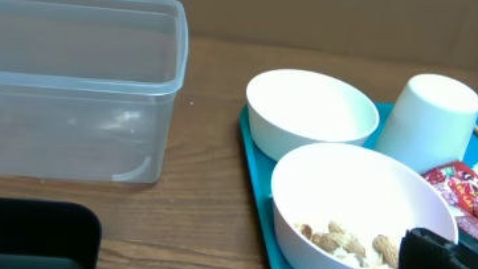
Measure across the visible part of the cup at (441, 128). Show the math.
Actual size ≈ 6.4 cm
Edge pixels: (394, 105), (468, 141)
Apparent size = √((468 − 394)² + (141 − 105)²) = 82 px
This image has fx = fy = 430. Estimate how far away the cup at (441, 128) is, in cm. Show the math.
Depth = focal length × actual size / apparent size = 430 × 6.4 / 82 = 33.6 cm
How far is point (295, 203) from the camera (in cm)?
32.1
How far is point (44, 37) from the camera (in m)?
0.455
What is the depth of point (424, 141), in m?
0.354
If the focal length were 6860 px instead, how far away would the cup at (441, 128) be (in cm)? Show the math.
Depth = focal length × actual size / apparent size = 6860 × 6.4 / 82 = 535.4 cm
